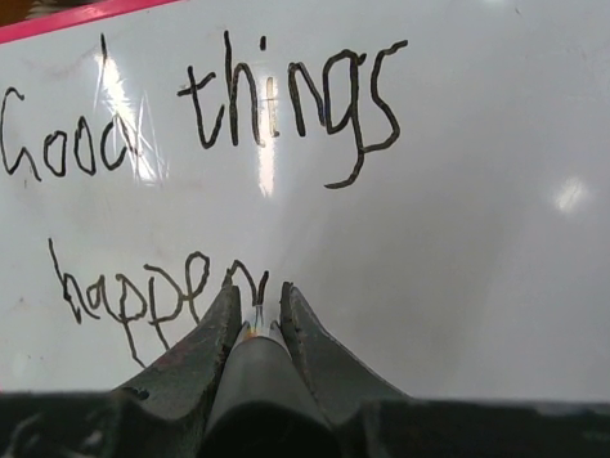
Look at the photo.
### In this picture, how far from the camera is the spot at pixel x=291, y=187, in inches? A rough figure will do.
7 inches

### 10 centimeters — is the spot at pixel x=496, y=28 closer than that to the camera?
no

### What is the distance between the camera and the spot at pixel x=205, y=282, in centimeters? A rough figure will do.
21 centimeters

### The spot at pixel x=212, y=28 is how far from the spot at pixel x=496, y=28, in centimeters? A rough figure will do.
9 centimeters

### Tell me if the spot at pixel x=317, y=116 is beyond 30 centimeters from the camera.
no

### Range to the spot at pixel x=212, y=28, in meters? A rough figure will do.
0.17 meters

